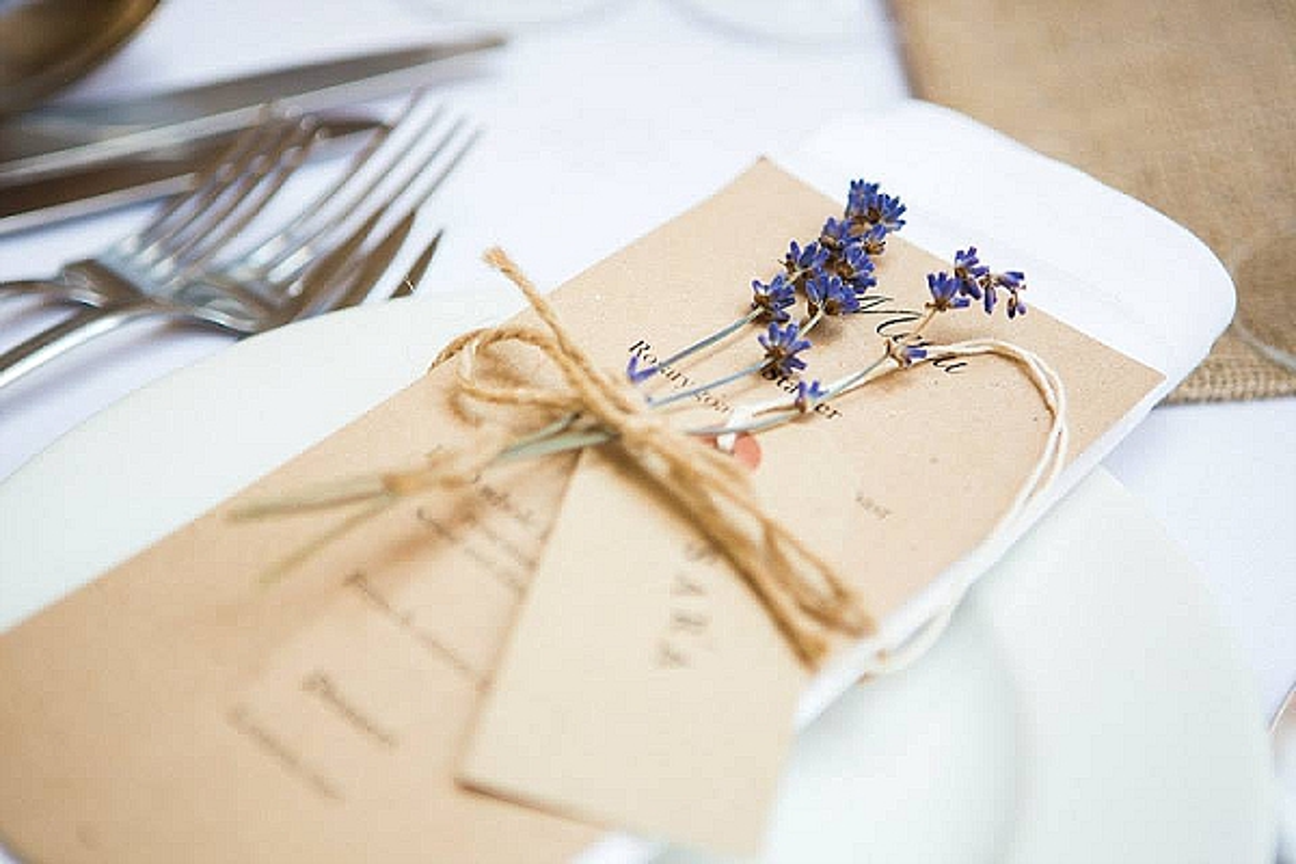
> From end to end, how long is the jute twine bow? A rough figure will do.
It measures roughly 10 cm.
